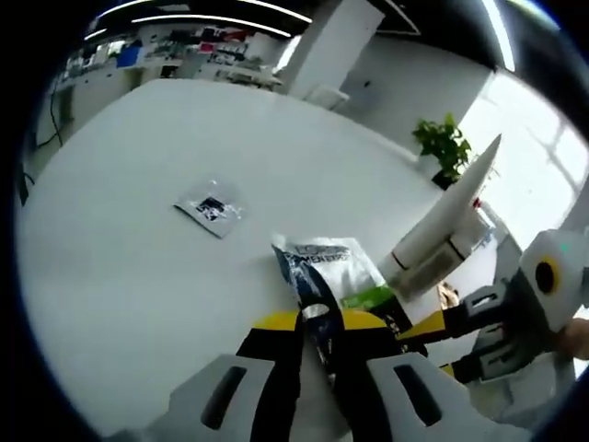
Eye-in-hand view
The distance between the lens and the small sachet at [213, 205] is 0.167 meters.
From where the picture was taken, pixel [433, 295] is about 0.217 meters away.
The distance of pixel [243, 121] from the small sachet at [213, 205] is about 0.283 meters.
The potted plant at [446, 148] and pixel [359, 101] are 2.445 meters apart.
The estimated depth of pixel [389, 234] from the camera is 0.270 meters.
